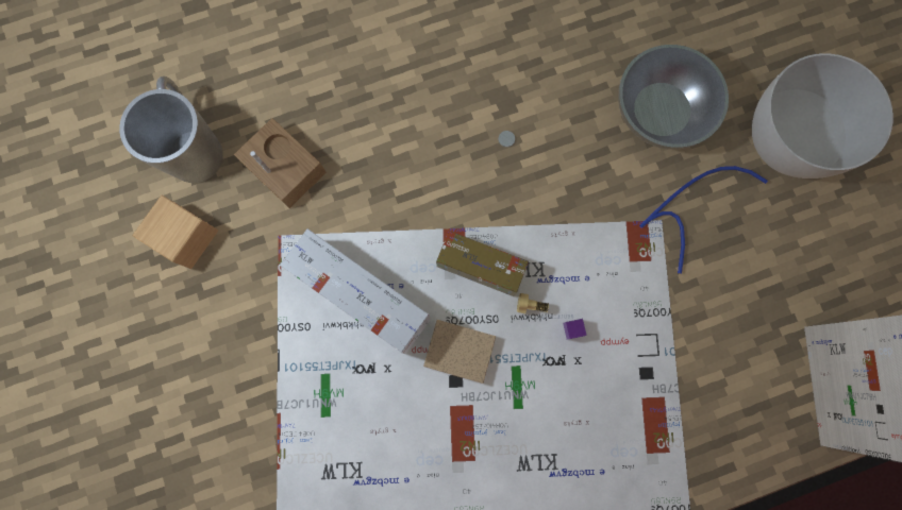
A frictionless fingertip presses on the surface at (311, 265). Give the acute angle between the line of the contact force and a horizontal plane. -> 90 degrees.
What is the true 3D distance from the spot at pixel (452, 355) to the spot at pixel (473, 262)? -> 0.108 metres.
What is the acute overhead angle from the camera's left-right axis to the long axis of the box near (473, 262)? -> 21 degrees.
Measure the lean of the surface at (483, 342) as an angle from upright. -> 90 degrees.
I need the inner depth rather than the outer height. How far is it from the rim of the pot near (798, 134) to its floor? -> 0.067 metres.
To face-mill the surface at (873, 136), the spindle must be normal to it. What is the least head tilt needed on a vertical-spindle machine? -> 85 degrees.
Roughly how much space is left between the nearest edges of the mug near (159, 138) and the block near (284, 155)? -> 0.023 metres.
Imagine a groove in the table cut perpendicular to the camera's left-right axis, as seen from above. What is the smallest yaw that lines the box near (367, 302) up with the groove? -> 55 degrees.
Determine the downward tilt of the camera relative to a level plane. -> 80 degrees.
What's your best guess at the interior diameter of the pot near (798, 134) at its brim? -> 0.133 metres.
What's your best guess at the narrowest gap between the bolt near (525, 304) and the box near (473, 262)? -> 0.005 metres.
